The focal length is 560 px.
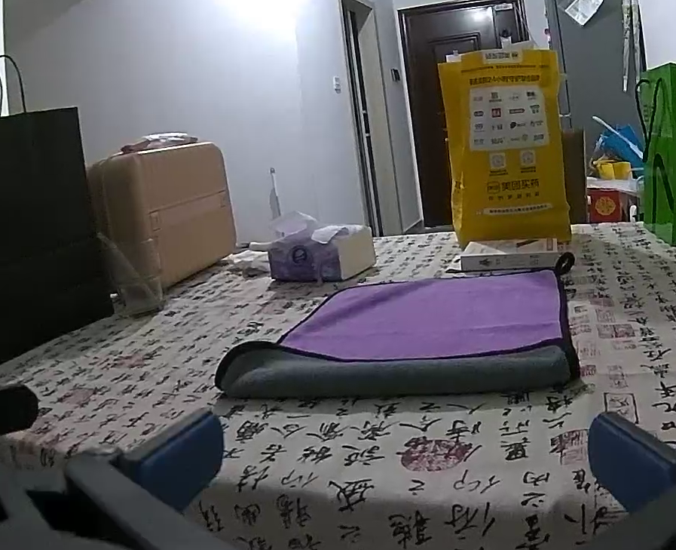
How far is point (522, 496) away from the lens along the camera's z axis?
275 millimetres

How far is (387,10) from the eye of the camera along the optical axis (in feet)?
15.76

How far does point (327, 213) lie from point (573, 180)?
2189 mm

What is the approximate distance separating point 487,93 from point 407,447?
58.9 cm

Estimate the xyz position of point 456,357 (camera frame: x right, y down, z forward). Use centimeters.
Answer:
(9.8, 6.9, 46.0)

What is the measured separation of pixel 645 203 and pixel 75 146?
917mm

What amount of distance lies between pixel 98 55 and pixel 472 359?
160.41 inches

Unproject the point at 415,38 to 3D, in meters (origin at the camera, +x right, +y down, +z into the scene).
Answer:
(0.684, -2.224, 4.917)

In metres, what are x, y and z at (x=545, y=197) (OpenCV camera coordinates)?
(0.314, -0.120, 0.811)

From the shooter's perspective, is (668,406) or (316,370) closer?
(668,406)

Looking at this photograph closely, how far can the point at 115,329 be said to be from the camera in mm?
741

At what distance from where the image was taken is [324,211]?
3446 millimetres

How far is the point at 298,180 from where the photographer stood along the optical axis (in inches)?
130.37

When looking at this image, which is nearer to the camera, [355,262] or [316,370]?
[316,370]

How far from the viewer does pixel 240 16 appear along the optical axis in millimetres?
3179

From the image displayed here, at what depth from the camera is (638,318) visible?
483 millimetres

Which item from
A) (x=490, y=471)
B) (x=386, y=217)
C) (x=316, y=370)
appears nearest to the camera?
(x=490, y=471)

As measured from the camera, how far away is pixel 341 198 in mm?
3693

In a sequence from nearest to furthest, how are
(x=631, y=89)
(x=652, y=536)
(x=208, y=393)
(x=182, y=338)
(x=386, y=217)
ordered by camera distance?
1. (x=652, y=536)
2. (x=208, y=393)
3. (x=182, y=338)
4. (x=631, y=89)
5. (x=386, y=217)

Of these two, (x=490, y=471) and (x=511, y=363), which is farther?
(x=511, y=363)

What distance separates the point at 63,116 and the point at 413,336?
604 millimetres

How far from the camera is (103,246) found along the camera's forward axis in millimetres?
809

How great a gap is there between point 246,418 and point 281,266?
44.2 cm
